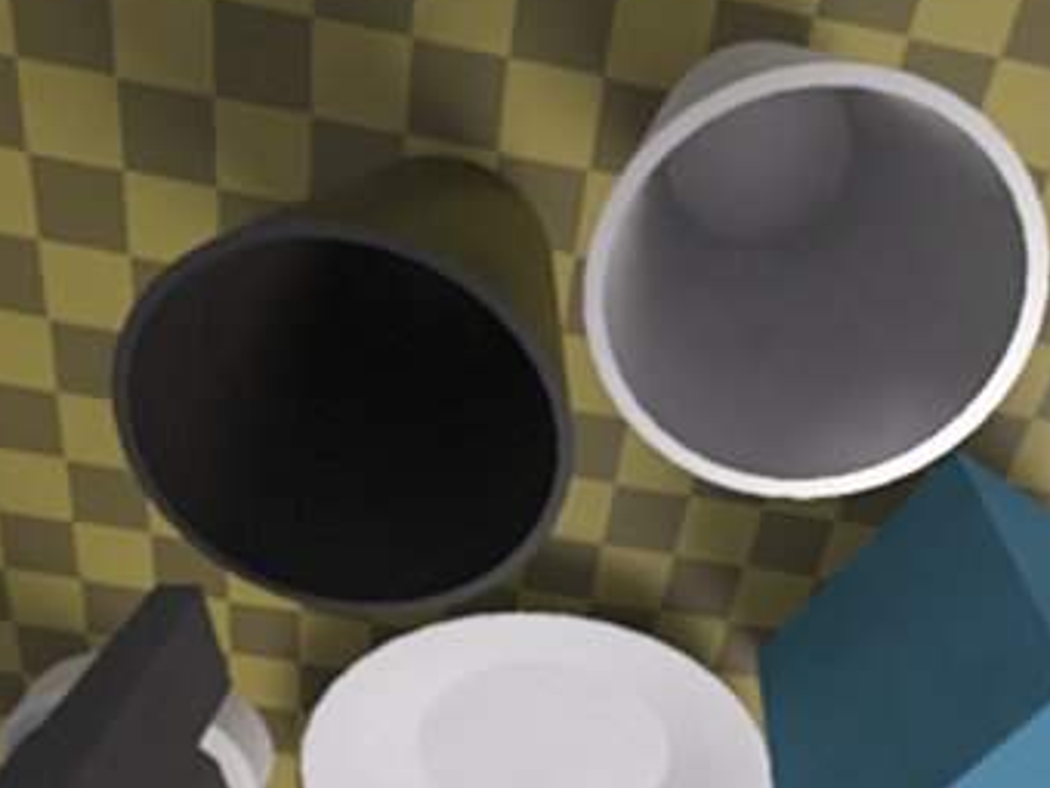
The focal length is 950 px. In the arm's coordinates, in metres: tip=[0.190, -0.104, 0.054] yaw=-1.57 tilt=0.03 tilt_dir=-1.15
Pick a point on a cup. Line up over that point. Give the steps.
Cup: at (813, 273)
Going straight down, the gripper lands at: (647, 256)
Gap right in the image ≈ 0.041 m
Gap up in the image ≈ -0.014 m
Image right, in the arm's axes = (cos(yaw), sin(yaw)) = (cos(-1.57), sin(-1.57)) = (0.001, -1.000)
Image up, in the arm's axes = (-sin(yaw), cos(yaw)) = (1.000, 0.001)
Move = gap right × image right + gap up × image up = 0.041 × (0.001, -1.000) + (-0.014) × (1.000, 0.001) = (-0.014, -0.041) m
Target = tip + move = (0.190, -0.104) + (-0.014, -0.041) = (0.176, -0.145) m
Length of the move = √((-0.014)² + (-0.041)²) = 0.043 m
Lined up to begin with (within 0.02 m)? 0.043 ≥ 0.02, so no
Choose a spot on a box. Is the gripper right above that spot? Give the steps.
Box: at (931, 724)
Going straight down, the gripper lands at: (647, 256)
Gap right in the image ≈ 0.072 m
Gap up in the image ≈ -0.117 m
Image right, in the arm's axes = (cos(yaw), sin(yaw)) = (cos(-1.57), sin(-1.57)) = (0.001, -1.000)
Image up, in the arm's axes = (-sin(yaw), cos(yaw)) = (1.000, 0.001)
Move = gap right × image right + gap up × image up = 0.072 × (0.001, -1.000) + (-0.117) × (1.000, 0.001) = (-0.117, -0.072) m
Target = tip + move = (0.190, -0.104) + (-0.117, -0.072) = (0.073, -0.176) m
Length of the move = √((-0.117)² + (-0.072)²) = 0.137 m
Lined up (within 0.02 m)? 0.137 ≥ 0.02, so no
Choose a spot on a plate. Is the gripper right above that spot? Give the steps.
Plate: at (535, 774)
Going straight down, the gripper lands at: (647, 256)
Gap right in the image ≈ -0.045 m
Gap up in the image ≈ -0.225 m
Image right, in the arm's axes = (cos(yaw), sin(yaw)) = (cos(-1.57), sin(-1.57)) = (0.001, -1.000)
Image up, in the arm's axes = (-sin(yaw), cos(yaw)) = (1.000, 0.001)
Move = gap right × image right + gap up × image up = -0.045 × (0.001, -1.000) + (-0.225) × (1.000, 0.001) = (-0.225, 0.045) m
Target = tip + move = (0.190, -0.104) + (-0.225, 0.045) = (-0.035, -0.059) m
Length of the move = √((-0.225)² + 0.045²) = 0.229 m
Lined up (within 0.02 m)? 0.229 ≥ 0.02, so no
